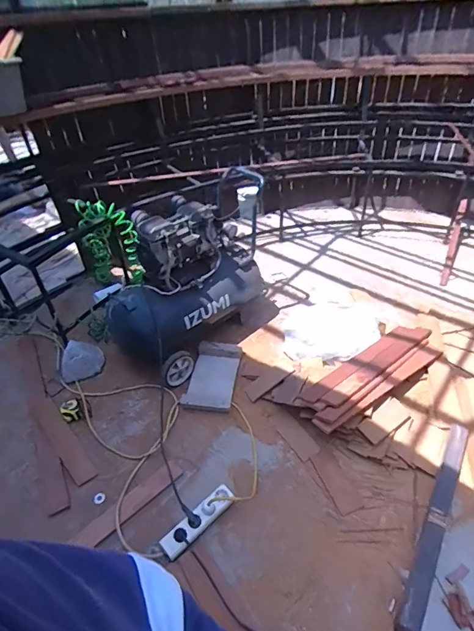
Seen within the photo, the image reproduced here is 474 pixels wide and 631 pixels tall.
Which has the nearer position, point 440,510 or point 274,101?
point 440,510

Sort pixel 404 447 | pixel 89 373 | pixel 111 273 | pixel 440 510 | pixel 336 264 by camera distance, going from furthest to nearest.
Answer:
1. pixel 336 264
2. pixel 111 273
3. pixel 89 373
4. pixel 404 447
5. pixel 440 510

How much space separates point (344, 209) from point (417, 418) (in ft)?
5.62

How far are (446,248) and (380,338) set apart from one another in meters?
0.92

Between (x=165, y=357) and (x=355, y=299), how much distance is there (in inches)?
35.24

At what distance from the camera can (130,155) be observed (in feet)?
7.03

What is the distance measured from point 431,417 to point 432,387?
13.5 cm

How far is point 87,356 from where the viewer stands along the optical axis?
5.116ft

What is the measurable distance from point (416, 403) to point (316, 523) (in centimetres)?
59.6

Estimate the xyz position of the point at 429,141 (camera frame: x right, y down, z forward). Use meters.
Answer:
(1.205, -1.090, 2.473)

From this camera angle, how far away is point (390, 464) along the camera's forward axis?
4.059 feet

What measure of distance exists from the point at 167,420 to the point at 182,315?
0.38 metres

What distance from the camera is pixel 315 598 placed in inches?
38.49

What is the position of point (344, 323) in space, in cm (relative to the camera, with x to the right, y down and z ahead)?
(45.2, 3.2, 165.6)

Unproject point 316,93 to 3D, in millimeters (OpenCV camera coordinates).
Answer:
(514, -1435, 2550)

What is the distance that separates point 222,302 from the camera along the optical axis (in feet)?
5.09

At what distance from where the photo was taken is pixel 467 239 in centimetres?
231.0

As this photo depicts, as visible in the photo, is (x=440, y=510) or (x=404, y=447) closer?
(x=440, y=510)

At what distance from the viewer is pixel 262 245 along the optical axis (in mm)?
2259

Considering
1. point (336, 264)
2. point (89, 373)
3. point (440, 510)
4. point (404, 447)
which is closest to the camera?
point (440, 510)

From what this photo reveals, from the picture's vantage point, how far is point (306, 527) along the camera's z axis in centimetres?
110.1

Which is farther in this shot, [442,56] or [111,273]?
[442,56]

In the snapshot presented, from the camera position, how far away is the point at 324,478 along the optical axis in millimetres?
1222
